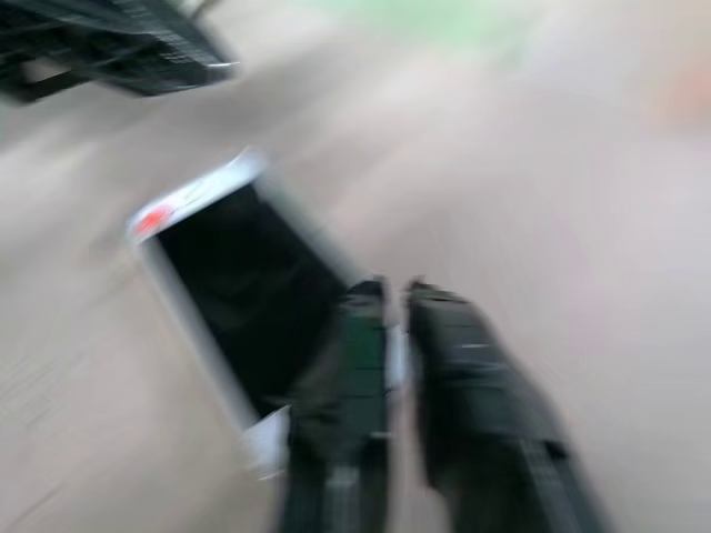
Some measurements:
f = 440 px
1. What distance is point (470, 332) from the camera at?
~7.4 cm.
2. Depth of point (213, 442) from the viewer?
~11.2 cm.
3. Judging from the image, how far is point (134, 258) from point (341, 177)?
~8.2 cm.
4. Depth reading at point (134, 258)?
~15.9 cm.
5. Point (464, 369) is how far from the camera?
~6.5 cm.
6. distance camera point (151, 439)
~11.6 cm.
